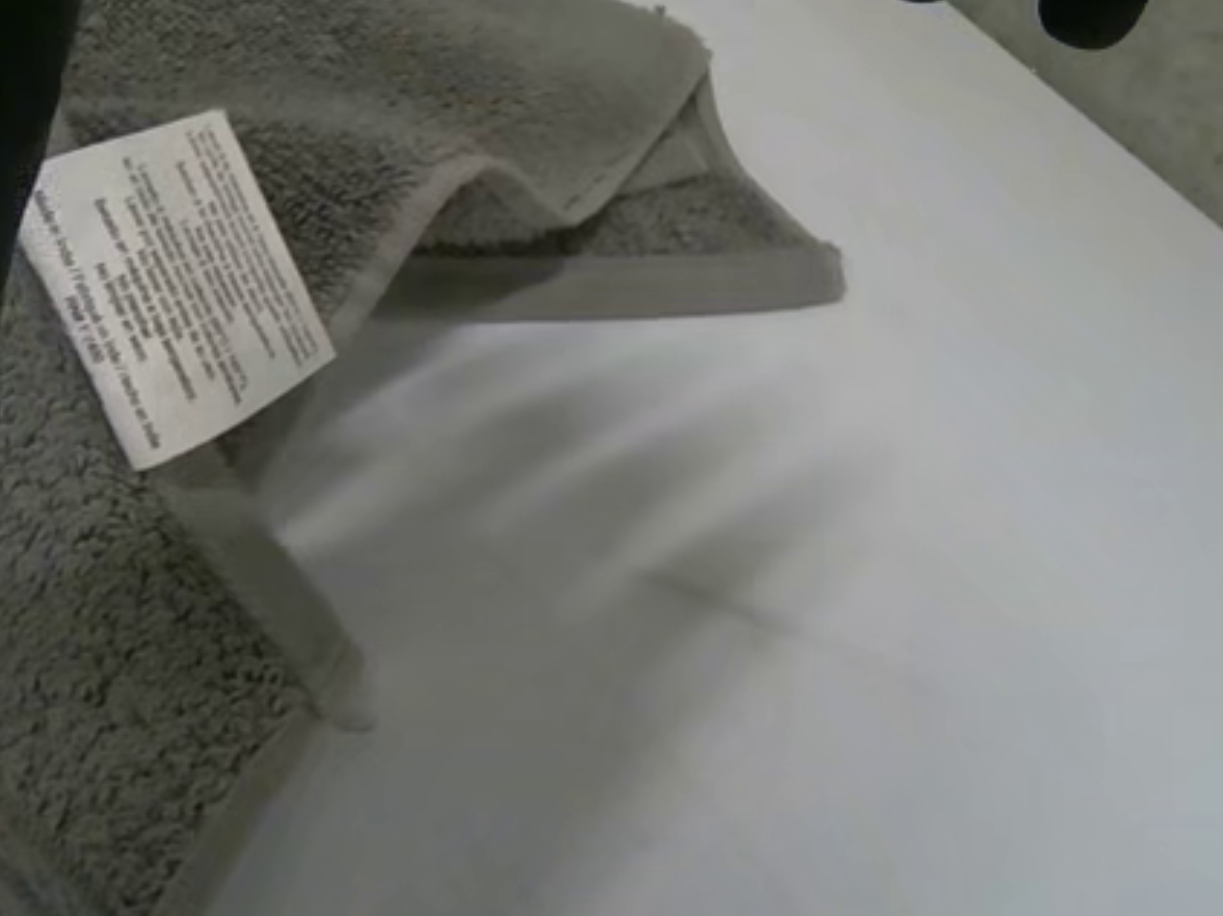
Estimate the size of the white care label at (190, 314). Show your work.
Real size: about 4.5 cm
Edges: (104, 142), (243, 419)
Size in the image = sqrt((243 - 104)^2 + (419 - 142)^2) = 310 px
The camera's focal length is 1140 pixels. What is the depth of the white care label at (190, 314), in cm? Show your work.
Distance = focal length * real size / size in the image = 1140 * 4.5 / 310 = 16.5 cm
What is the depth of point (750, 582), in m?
0.262
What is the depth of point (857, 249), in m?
0.396
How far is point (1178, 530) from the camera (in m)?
0.367
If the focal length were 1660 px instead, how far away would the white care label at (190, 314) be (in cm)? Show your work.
Distance = focal length * real size / size in the image = 1660 * 4.5 / 310 = 24.1 cm
